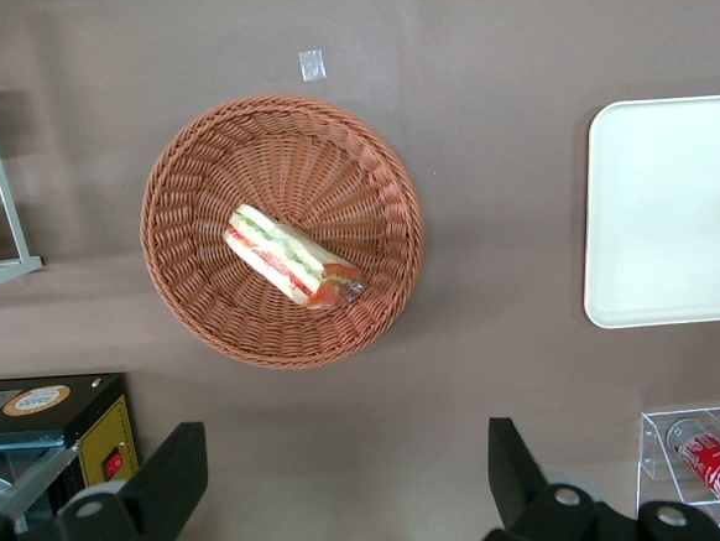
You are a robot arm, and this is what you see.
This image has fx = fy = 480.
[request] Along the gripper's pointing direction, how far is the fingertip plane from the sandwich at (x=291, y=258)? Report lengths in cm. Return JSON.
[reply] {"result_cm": 30.3}
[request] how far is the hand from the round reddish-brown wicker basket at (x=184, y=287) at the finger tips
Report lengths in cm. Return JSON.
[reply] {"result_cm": 42.1}
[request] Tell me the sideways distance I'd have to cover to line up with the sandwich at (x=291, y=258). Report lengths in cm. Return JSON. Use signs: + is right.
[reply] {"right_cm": -7.1}
